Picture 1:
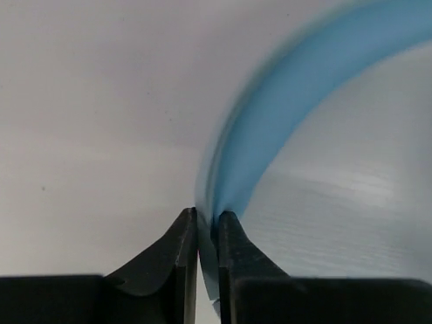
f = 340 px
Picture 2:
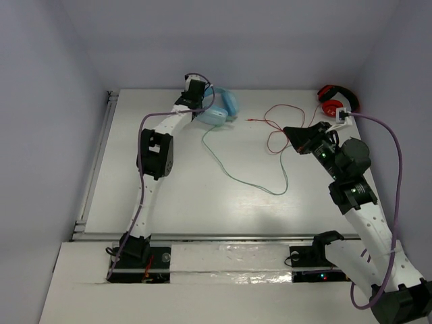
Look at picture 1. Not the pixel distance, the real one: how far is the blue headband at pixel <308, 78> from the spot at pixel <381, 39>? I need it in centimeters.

4.1 cm

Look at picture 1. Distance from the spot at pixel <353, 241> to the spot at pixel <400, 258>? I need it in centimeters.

2.5 cm

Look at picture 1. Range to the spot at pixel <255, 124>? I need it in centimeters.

17.5 cm

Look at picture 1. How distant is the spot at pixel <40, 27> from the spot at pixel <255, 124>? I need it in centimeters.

12.6 cm

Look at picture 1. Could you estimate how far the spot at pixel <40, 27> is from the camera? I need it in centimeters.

18.7 cm

